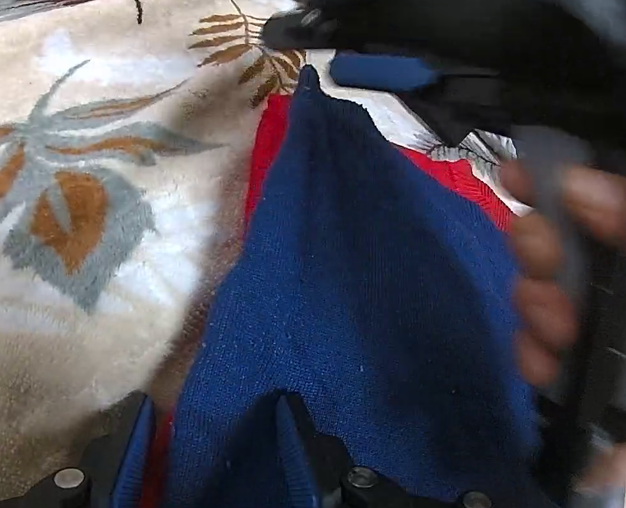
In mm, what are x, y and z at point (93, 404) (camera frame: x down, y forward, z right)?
(40, 87, -57)

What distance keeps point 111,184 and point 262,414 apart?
9.9 cm

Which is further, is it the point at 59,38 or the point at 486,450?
the point at 59,38

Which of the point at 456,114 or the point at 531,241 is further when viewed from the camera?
the point at 456,114

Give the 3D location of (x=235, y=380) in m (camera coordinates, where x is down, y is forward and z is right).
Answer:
(0.037, 0.110, -0.022)

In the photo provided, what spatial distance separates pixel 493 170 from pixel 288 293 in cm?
33.3

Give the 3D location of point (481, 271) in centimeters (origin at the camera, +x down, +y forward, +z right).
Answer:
(0.7, 19.8, 9.2)

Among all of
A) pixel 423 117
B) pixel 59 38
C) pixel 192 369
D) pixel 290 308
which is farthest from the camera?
pixel 423 117

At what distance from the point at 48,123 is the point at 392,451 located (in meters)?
0.20

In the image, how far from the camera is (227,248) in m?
0.15

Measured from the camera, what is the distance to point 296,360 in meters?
0.13

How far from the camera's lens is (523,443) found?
0.15m

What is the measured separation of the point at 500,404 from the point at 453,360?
33mm

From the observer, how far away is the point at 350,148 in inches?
7.55

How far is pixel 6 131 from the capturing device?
0.416 feet

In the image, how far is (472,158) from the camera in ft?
1.17

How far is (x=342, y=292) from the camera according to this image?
0.490ft

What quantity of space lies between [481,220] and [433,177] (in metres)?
0.04

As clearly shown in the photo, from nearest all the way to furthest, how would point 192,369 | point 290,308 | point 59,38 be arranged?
point 192,369
point 290,308
point 59,38

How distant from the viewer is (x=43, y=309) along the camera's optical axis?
0.291 ft

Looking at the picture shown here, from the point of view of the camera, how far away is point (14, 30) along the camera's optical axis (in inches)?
5.83

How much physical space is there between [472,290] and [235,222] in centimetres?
11.7

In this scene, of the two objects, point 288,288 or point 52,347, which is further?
point 288,288
